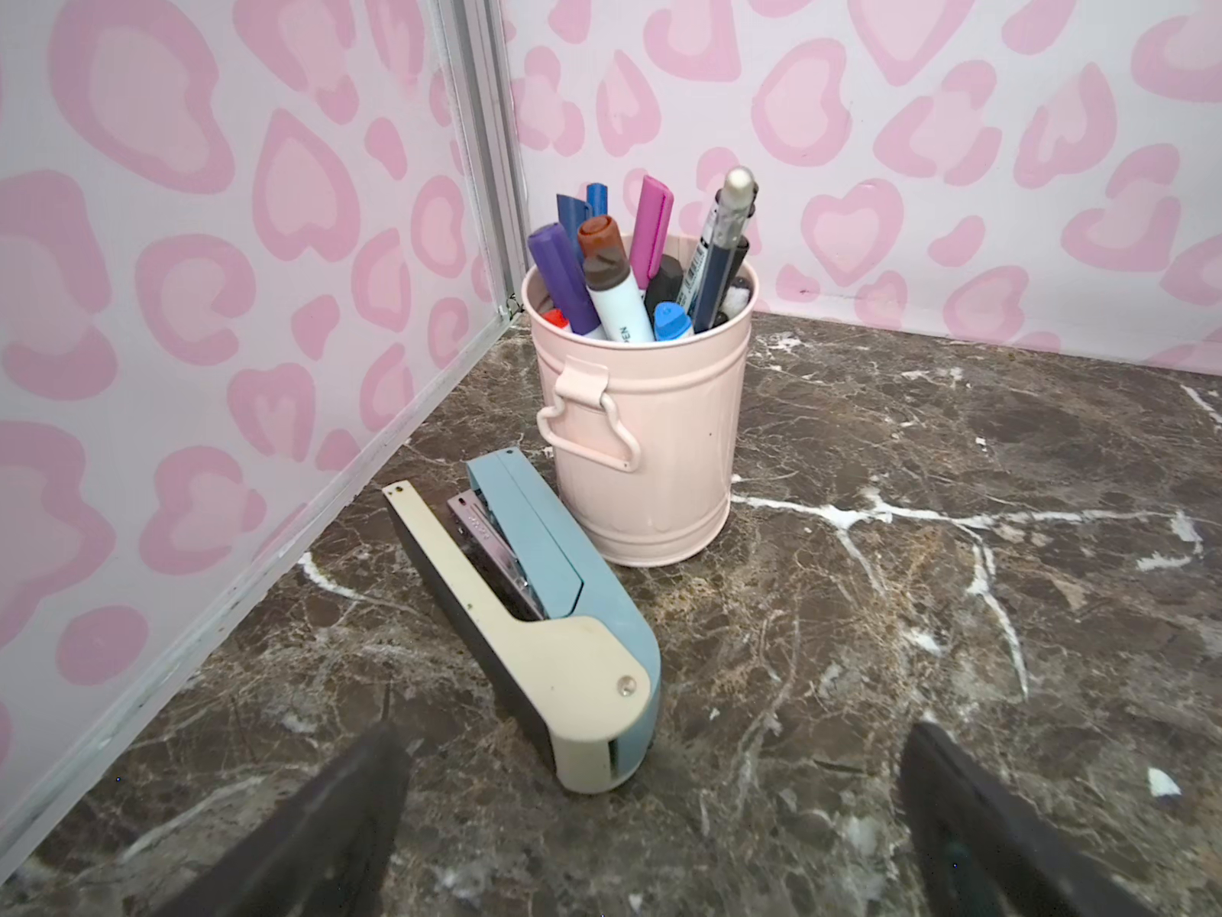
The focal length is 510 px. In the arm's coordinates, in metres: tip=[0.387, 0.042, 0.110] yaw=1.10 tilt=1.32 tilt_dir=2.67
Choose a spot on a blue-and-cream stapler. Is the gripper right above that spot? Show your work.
Blue-and-cream stapler: pixel (562, 644)
Going straight down, the gripper lands at: (641, 895)
Error right in the picture ≈ -0.027 m
Error up in the picture ≈ 0.057 m
Picture right, in the arm's axes = (cos(yaw), sin(yaw)) = (cos(1.10), sin(1.10)) = (0.454, 0.891)
Picture up, in the arm's axes = (-sin(yaw), cos(yaw)) = (-0.891, 0.454)
Move = error right * picture right + error up * picture up = -0.027 * (0.454, 0.891) + 0.057 * (-0.891, 0.454) = (-0.063, 0.002) m
Goal = tip + move = (0.387, 0.042) + (-0.063, 0.002) = (0.324, 0.044) m
Length of the move = sqrt((-0.063)^2 + 0.002^2) = 0.063 m
Lined up (within 0.02 m)? 0.063 >= 0.02, so no
